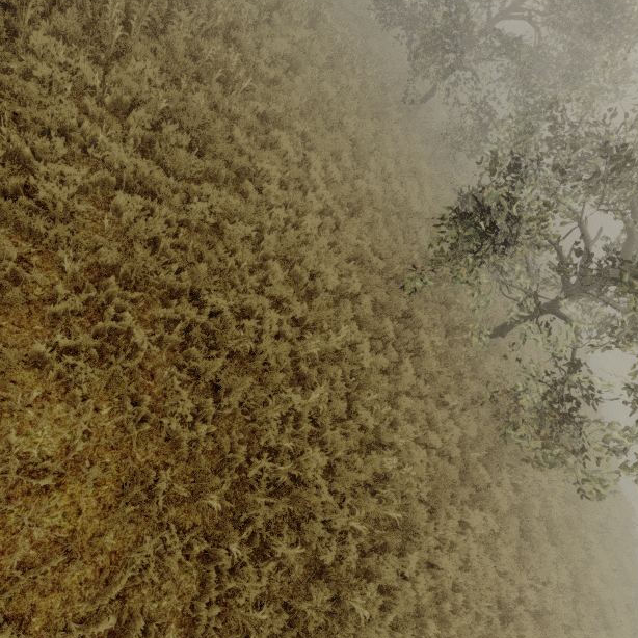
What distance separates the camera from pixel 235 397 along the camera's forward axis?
5183 mm

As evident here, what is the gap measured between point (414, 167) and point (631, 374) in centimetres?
1234

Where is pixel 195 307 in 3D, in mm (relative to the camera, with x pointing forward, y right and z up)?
(5394, -2008, 196)

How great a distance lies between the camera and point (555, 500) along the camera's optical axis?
10.4 metres

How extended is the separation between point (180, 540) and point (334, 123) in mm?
12142

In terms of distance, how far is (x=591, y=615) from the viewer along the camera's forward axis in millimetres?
9599

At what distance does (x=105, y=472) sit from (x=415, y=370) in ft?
22.8

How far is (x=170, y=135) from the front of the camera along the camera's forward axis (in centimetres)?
599

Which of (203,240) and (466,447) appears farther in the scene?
(466,447)

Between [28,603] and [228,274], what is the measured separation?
15.6 feet

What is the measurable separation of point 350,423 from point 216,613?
3.47 m

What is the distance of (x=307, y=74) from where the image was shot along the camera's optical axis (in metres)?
11.1

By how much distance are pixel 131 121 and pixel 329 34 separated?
472 inches

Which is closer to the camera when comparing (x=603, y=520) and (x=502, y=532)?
(x=502, y=532)

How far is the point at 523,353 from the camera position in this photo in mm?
14673

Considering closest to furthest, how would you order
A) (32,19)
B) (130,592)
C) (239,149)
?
(130,592)
(32,19)
(239,149)

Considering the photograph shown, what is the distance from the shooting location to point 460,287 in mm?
12808

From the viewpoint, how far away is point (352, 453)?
21.8 feet

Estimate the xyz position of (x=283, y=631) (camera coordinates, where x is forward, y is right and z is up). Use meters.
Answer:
(4.53, -0.49, -4.24)

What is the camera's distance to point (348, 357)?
7.27 m

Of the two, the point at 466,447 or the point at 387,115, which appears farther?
the point at 387,115

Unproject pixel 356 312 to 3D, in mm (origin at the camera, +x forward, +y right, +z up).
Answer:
(8251, 935, 170)

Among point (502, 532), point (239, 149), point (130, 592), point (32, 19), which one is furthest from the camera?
point (502, 532)
